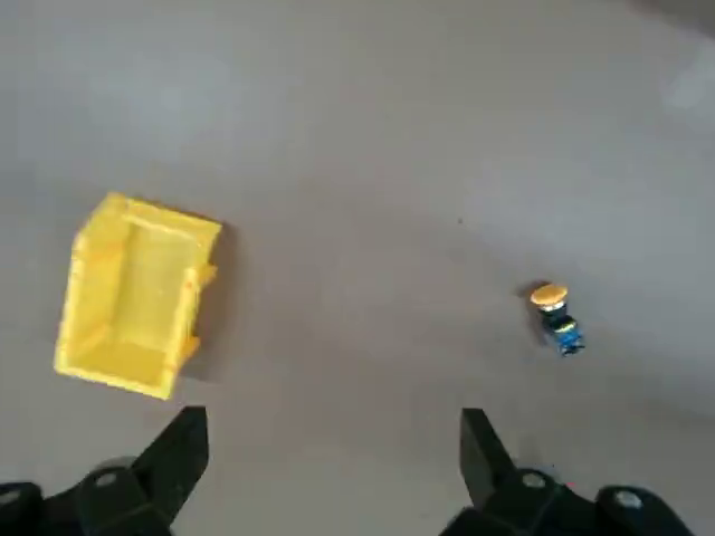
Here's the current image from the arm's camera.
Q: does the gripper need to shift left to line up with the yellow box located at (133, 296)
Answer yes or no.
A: Yes.
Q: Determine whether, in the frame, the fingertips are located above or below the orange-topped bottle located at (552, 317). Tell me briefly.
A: The fingertips appear below the orange-topped bottle located at (552, 317) in the frame.
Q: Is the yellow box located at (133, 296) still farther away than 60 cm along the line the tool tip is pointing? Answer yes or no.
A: No.
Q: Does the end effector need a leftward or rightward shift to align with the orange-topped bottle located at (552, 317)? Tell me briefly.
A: Right, no doubt.
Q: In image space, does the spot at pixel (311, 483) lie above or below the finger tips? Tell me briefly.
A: The spot at pixel (311, 483) appears below the finger tips in the picture.
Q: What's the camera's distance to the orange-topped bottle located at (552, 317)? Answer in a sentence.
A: The orange-topped bottle located at (552, 317) sits about 48.3 cm away.
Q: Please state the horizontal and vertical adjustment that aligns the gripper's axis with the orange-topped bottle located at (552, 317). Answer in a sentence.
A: Aligning the claw with the orange-topped bottle located at (552, 317) in the end effector's frame takes 21.9 cm to the right and 3.9 cm down.
